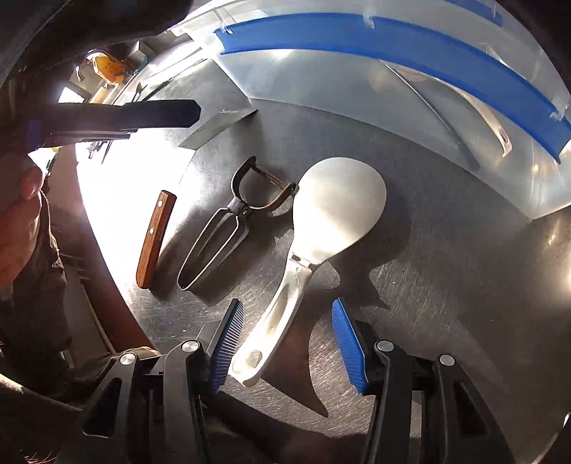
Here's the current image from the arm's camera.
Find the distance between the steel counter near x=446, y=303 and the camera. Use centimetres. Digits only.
14.9

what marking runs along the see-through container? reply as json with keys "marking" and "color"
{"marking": "band", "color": "blue"}

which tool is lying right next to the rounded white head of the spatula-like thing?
the metal peeler is right next to it.

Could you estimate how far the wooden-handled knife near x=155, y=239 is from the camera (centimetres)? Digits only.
23.7

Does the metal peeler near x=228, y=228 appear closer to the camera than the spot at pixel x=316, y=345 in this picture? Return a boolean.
false

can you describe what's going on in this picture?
a gripper is hovering over a dark, round-edged metal surface with a few kitchen tools on it, including a peeler and a white spatula-like tool with a rounded head. a see-through plastic container with a blue band sits at the top. part of someone's hand shows at the left edge.

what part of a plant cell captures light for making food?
the chloroplast

